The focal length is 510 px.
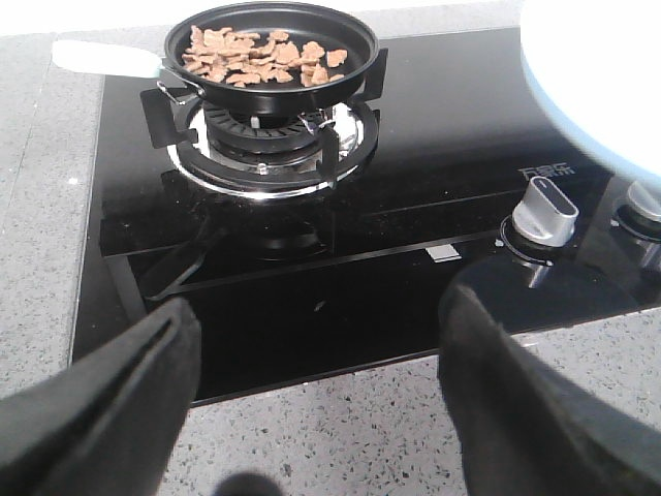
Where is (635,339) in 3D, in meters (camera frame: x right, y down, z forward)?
(0.185, 0.069, 0.310)

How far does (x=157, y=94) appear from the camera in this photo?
37.9 centimetres

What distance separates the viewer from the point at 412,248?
0.358 meters

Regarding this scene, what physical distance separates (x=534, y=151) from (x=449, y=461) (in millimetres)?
288

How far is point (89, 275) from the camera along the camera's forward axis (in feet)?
1.099

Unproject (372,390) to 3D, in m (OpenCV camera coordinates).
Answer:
(0.023, 0.092, 0.282)

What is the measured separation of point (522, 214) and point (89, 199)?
1.051ft

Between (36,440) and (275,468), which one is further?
(275,468)

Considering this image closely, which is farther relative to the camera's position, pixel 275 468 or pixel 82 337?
pixel 82 337

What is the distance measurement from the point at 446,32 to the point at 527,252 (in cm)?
38.3

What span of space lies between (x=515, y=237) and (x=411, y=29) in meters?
0.380

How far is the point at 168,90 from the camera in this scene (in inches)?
15.12

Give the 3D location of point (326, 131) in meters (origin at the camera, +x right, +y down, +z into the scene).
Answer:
(-0.003, -0.066, 0.356)

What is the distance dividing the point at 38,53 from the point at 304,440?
525 mm

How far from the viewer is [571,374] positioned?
29.2 centimetres

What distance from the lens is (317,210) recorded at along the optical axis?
0.385 m

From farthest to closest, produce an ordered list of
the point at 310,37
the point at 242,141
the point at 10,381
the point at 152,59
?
the point at 310,37 → the point at 242,141 → the point at 152,59 → the point at 10,381

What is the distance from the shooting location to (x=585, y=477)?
0.218 feet

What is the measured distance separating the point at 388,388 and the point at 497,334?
203mm

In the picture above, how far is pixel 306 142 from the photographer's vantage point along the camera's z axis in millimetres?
405

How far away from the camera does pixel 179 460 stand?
0.830 feet

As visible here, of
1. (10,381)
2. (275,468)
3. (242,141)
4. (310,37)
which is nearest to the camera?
(275,468)

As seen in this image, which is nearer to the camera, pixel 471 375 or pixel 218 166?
pixel 471 375
